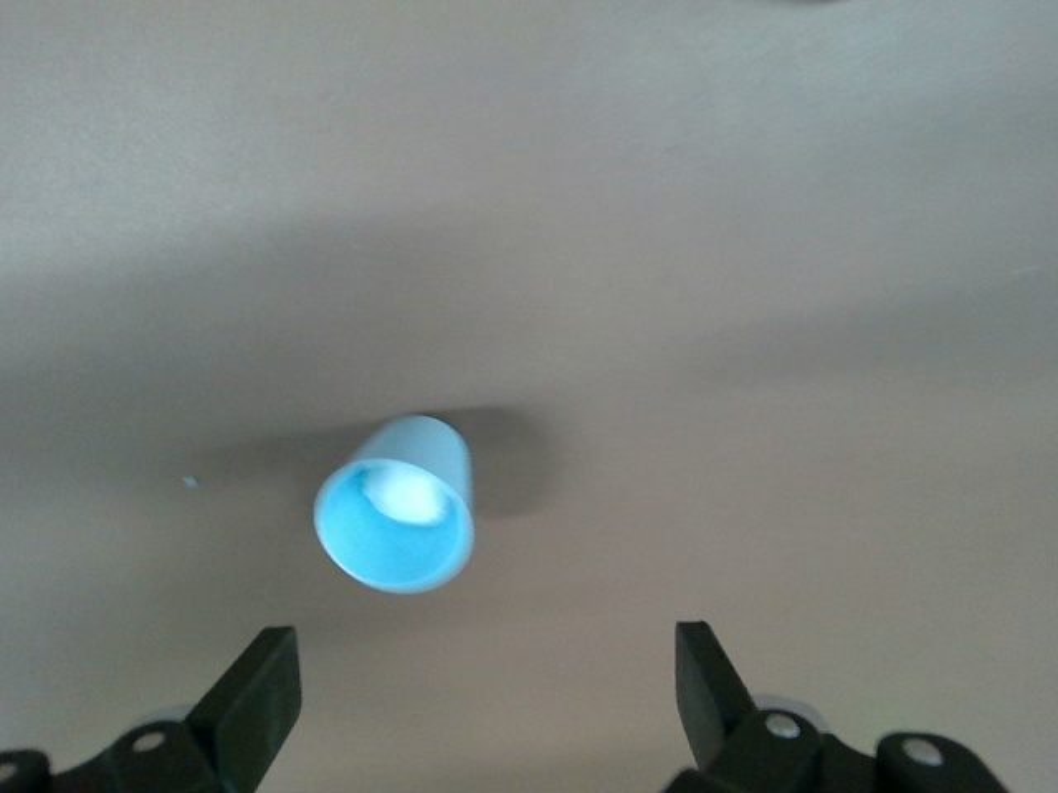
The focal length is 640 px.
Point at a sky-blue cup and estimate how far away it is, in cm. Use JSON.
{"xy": [394, 524], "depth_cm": 35.9}
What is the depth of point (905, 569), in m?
0.418
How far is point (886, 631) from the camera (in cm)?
43.8
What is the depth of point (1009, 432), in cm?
38.0
